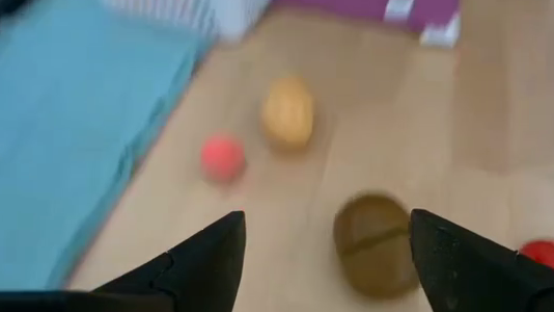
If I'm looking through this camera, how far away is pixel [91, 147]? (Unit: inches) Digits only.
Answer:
11.0
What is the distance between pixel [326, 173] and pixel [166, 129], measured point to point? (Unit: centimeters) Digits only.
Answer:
14.0
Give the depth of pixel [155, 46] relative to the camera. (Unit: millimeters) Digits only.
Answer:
347
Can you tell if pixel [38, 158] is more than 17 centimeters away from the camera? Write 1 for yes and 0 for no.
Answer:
1
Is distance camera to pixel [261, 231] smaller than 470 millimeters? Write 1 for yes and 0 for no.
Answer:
1
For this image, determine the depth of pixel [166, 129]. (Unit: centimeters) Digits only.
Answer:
29.1
